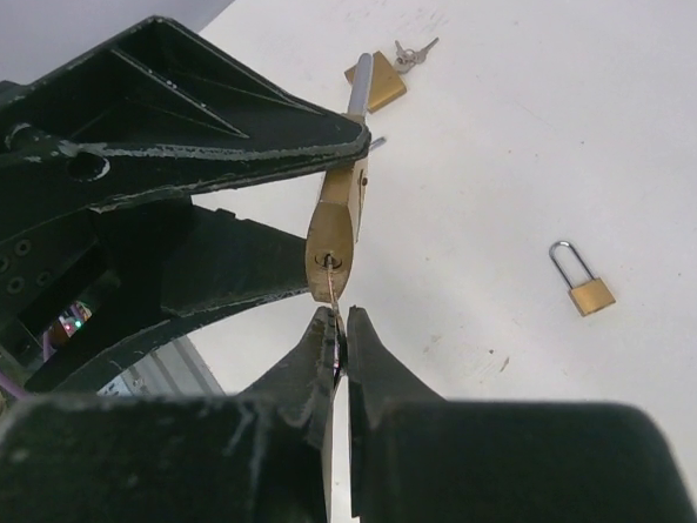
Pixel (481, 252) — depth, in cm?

46.0 centimeters

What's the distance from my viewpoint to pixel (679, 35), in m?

0.476 meters

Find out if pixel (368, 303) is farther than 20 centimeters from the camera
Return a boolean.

True

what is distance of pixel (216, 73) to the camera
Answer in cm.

15.1 centimeters

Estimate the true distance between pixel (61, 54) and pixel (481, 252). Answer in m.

0.637 meters

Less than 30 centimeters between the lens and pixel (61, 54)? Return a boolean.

False

